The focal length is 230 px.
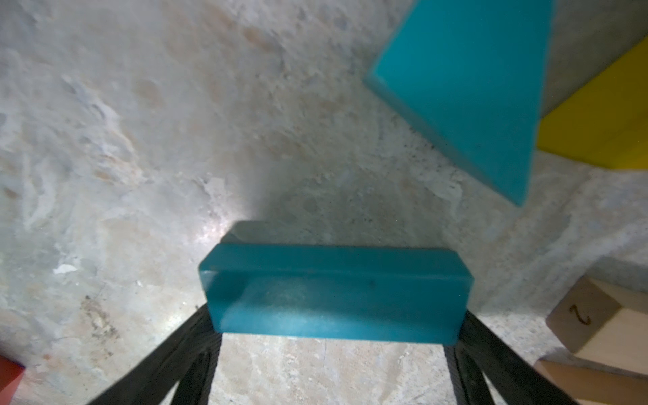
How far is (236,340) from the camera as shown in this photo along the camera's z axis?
0.11 metres

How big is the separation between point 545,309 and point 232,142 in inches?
5.52

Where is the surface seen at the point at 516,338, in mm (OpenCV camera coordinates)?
(85, 59, 103)

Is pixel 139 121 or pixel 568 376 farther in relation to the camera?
pixel 568 376

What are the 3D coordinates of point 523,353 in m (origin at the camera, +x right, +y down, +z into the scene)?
(0.090, 0.067, 0.106)

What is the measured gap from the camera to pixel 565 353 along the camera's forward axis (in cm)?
10.7

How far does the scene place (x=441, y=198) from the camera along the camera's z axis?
0.08 meters

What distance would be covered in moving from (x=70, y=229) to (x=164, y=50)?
77 millimetres

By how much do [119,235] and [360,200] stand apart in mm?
95

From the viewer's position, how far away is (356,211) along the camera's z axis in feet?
0.27

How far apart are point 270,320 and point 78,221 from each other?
8.3 cm

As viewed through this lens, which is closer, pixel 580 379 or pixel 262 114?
pixel 262 114

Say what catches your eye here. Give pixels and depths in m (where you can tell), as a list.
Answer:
- teal wedge-shaped block (474, 87)
- teal painted wooden bar (333, 297): 0.078 m
- yellow block (602, 122)

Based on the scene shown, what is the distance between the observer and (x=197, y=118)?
0.242 feet

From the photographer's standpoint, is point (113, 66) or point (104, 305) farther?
point (104, 305)

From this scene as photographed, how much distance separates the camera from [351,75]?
67 mm

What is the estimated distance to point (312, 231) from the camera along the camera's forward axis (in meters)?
0.09

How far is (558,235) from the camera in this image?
0.08m
